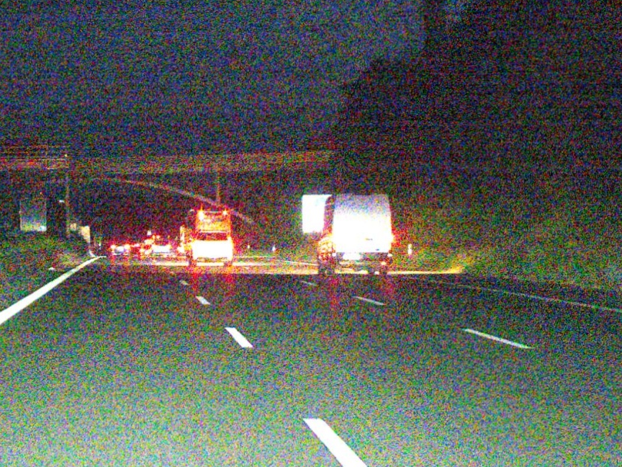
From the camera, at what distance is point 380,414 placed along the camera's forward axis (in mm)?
20343

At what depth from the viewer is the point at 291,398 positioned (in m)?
22.3

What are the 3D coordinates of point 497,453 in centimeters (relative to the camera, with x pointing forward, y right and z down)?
(1706, 128, 151)

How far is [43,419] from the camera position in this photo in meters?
19.8

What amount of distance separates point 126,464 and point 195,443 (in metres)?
1.48

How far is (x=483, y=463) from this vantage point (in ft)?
53.7

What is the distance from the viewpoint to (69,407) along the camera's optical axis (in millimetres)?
20992

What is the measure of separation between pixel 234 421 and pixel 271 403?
201cm

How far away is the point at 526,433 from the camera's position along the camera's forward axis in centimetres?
1869

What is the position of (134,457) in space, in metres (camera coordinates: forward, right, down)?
(16.53, -1.18, 1.50)

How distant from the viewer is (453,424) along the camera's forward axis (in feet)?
63.9

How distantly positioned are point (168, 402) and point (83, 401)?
2.52 ft

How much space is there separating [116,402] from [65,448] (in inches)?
182

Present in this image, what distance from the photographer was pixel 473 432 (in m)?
18.7

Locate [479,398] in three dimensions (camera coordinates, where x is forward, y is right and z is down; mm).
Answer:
(22576, 1534, 1490)

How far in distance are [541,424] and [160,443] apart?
3413mm

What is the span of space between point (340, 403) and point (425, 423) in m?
2.13

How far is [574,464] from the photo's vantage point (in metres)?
16.3
